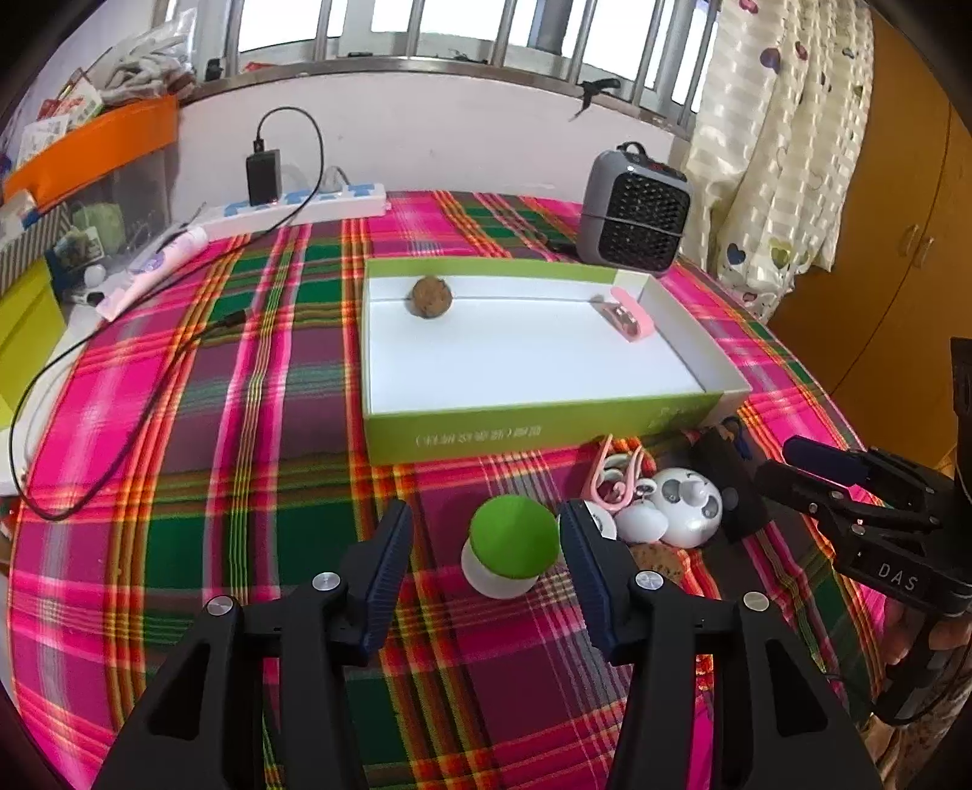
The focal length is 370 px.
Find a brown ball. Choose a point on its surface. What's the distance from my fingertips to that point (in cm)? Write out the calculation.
Where the fingertips would meet: pixel (485, 510), depth ≈ 13.1 cm
Brown ball: pixel (431, 296), depth ≈ 23.7 cm
Ahead = object depth - fingertip depth = 23.7 - 13.1 = 10.6 cm
Right of the fingertips ≈ -3.6 cm
Down from the fingertips ≈ -11.2 cm
Distance = √(ahead² + right² + down²) = √(10.6² + (-3.6)² + (-11.2)²) = 15.8 cm
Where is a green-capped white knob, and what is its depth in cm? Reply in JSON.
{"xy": [514, 541], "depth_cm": 12.5}
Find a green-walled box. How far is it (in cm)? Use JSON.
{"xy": [547, 425], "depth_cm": 17.3}
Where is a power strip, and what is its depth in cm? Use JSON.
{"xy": [287, 205], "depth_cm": 33.5}
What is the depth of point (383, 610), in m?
0.077
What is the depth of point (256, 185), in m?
0.314
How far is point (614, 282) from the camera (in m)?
0.293
